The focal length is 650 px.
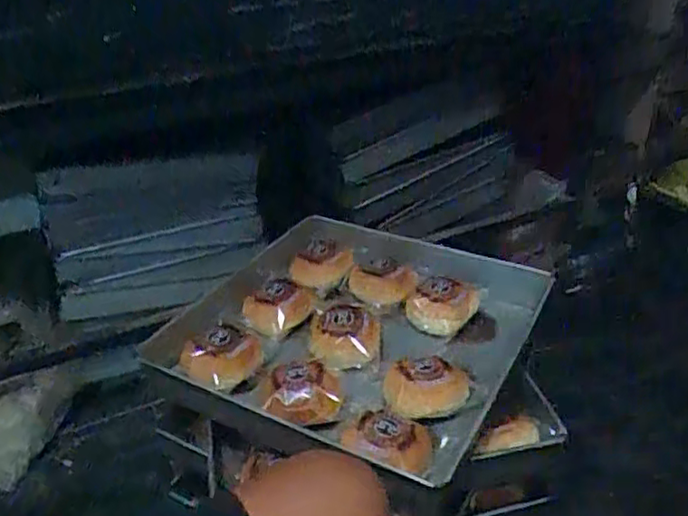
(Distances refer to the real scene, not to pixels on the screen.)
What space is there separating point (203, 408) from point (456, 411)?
0.297 m

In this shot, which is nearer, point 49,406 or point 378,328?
point 378,328

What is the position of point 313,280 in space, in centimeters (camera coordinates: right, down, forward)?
(-4.6, 3.3, 98.0)

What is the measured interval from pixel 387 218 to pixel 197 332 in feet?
2.220

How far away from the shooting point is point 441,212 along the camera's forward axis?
1422mm

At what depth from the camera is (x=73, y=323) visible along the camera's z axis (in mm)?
1296

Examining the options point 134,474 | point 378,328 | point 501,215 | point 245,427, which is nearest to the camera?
point 245,427

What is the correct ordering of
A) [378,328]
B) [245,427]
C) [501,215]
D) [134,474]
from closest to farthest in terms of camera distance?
[245,427]
[378,328]
[134,474]
[501,215]

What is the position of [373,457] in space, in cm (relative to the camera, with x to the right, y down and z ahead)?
(3.0, 20.7, 67.4)

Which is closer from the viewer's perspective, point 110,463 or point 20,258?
point 110,463

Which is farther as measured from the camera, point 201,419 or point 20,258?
point 20,258

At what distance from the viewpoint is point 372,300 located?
3.011 feet

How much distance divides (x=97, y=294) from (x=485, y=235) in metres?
0.826

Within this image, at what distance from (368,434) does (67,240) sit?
884mm

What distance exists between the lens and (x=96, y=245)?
132.2cm

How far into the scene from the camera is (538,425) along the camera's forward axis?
29.99 inches

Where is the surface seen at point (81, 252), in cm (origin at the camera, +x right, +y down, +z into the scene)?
(-52.6, -1.2, 130.2)

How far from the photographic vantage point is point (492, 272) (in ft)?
3.044

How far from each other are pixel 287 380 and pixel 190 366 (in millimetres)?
151

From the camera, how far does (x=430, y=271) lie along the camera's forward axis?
97.3 cm

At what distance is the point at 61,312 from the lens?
1.306 m

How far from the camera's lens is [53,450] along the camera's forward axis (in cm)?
117.7

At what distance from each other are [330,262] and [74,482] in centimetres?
62.7
